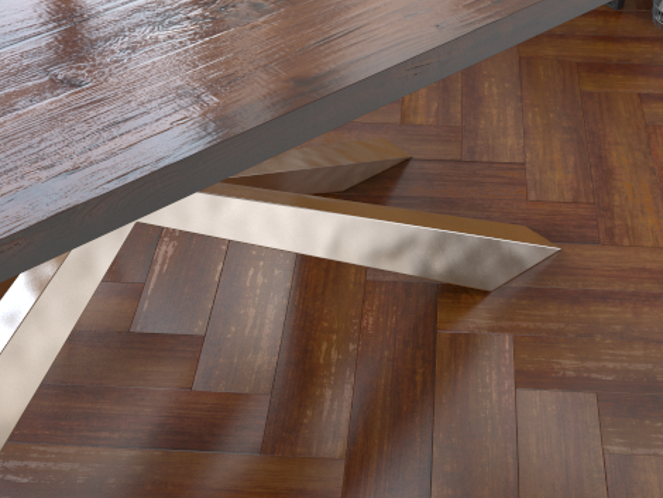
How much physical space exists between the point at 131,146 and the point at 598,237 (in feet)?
4.29

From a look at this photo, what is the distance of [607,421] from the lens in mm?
2012

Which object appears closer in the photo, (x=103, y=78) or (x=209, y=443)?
(x=103, y=78)

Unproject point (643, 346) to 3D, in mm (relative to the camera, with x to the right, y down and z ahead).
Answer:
(541, 168, 2150)

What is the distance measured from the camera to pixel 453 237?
2.23 m

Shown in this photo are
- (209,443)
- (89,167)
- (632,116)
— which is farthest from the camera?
(632,116)

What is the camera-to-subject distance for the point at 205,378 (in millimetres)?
2111

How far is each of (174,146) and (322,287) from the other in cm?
102

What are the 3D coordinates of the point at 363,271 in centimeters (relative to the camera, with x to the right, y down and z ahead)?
(6, 4, 233)

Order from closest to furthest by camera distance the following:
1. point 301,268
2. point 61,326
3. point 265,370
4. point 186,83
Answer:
point 186,83 → point 61,326 → point 265,370 → point 301,268

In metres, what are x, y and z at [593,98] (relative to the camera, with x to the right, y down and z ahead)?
(0.59, -0.34, 2.80)

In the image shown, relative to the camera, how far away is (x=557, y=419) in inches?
79.5

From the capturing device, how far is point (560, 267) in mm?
2326

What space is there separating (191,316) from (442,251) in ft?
1.51

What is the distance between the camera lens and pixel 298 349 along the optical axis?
7.10 ft

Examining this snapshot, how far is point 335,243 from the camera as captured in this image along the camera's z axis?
2.10 metres

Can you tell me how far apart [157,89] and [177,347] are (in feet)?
2.80

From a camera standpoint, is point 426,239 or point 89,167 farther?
point 426,239

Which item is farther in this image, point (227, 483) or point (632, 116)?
point (632, 116)

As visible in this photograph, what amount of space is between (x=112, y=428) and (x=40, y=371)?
24 cm

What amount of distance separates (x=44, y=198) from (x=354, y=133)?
1514 mm

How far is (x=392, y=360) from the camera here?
7.00 feet

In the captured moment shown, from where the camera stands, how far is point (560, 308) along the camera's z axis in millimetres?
2233
